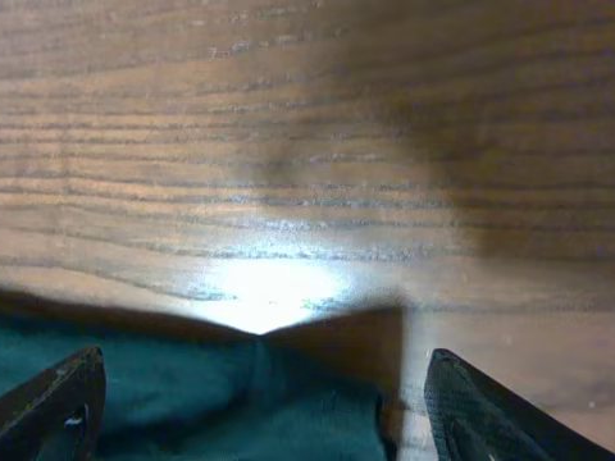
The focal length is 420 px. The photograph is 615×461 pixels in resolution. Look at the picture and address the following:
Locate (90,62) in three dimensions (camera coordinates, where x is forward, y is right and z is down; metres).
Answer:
(0.142, -0.078, -0.061)

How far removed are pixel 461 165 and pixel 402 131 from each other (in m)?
0.019

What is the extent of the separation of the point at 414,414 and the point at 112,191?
126mm

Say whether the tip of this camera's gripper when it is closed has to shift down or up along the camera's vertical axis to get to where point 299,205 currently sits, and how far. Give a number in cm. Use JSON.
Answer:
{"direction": "up", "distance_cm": 4.3}

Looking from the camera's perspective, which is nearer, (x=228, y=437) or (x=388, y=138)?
(x=388, y=138)

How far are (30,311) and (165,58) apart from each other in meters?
0.127

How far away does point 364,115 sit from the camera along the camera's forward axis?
12.7 centimetres

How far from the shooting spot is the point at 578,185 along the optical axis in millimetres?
119

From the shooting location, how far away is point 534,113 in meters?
0.118

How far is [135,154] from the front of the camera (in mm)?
146

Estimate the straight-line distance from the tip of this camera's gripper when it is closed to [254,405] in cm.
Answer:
6.1

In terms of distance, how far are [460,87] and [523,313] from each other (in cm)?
6.8

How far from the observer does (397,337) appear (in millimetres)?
139

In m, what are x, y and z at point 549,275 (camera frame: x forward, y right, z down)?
(0.125, 0.068, 0.013)

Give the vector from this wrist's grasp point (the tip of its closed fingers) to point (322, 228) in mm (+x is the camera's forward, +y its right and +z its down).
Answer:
(42, 14, -35)

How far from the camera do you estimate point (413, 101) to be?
123 mm

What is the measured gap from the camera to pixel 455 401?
74 mm

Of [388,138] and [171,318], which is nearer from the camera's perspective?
[388,138]

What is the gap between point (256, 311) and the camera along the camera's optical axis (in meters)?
0.148

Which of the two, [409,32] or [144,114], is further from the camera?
[144,114]

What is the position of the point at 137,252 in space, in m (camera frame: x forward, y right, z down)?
(0.154, -0.065, 0.009)

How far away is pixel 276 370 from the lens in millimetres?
146

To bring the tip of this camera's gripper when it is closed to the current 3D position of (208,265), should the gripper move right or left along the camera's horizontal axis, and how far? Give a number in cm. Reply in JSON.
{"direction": "left", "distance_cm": 2.6}

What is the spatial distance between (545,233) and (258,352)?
9.8 centimetres
